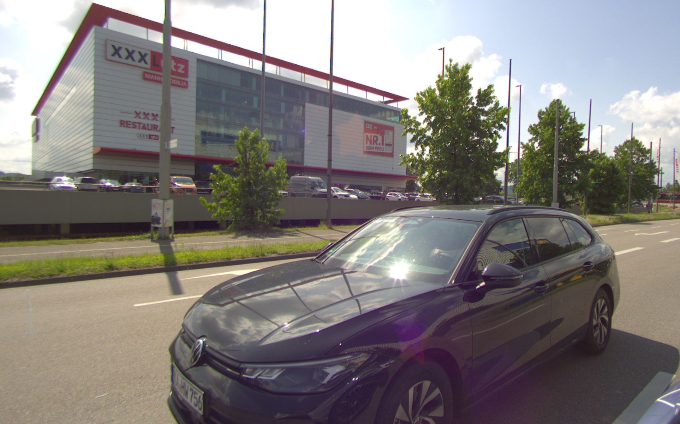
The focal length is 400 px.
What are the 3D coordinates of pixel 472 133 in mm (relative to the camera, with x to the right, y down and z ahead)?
(8625, -4937, 25435)

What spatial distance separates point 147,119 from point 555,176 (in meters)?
61.6

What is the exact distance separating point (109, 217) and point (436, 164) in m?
18.9

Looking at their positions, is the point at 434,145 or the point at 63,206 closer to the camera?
the point at 63,206

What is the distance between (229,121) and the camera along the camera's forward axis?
76285 mm

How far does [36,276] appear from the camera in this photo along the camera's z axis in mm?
7614

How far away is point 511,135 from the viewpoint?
28.6 meters

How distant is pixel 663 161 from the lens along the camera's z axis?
6040 cm

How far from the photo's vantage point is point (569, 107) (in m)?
34.7

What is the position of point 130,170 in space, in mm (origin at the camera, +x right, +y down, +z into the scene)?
(-34081, -6583, 65660)

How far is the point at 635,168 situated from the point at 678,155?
31053 millimetres

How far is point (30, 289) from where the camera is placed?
6.93 m

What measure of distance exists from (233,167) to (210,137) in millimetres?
61654

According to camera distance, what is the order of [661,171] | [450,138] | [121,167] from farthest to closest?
[121,167] > [661,171] > [450,138]

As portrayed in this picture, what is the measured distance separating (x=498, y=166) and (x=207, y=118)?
2379 inches

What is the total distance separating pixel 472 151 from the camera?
85.2ft

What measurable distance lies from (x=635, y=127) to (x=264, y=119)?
4989 centimetres

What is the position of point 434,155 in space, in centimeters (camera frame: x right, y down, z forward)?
(636, -366, 2644)

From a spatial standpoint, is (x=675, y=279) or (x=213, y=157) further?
(x=213, y=157)

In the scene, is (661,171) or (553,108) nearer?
(553,108)

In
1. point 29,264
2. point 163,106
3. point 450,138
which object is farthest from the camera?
point 450,138

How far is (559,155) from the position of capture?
108 ft

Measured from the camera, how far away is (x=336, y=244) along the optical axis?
3795 mm
